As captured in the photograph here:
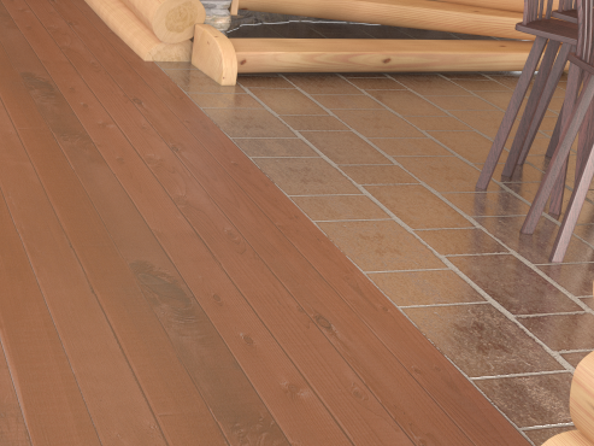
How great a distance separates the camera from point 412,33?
29.3 ft

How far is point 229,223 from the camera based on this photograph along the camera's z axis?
4.70m

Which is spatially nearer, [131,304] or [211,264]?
[131,304]

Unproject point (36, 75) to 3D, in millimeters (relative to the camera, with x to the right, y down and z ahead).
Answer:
(-1582, -900, 6382)

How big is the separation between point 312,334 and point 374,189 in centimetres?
162

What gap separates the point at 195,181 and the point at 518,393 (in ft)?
6.62

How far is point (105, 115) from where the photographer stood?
5.86 metres

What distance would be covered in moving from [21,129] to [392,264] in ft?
7.02

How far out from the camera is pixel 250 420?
330 cm

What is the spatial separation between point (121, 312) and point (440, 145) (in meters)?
2.89

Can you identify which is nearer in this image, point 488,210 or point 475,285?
point 475,285

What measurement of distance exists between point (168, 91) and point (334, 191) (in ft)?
5.45

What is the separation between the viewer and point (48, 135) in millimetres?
5419

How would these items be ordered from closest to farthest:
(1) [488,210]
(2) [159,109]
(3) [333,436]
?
(3) [333,436]
(1) [488,210]
(2) [159,109]

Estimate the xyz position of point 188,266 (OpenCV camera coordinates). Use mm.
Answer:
(-432, 175, 4236)

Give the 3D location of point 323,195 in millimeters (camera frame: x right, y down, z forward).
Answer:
(124, -131, 5185)

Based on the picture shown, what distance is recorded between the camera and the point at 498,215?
528 centimetres

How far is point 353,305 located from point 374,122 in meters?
2.48

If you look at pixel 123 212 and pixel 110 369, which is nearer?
pixel 110 369

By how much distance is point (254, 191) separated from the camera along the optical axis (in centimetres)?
511

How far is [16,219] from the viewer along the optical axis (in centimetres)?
440

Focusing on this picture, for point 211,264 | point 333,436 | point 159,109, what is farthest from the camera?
point 159,109

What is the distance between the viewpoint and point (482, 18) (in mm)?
7841
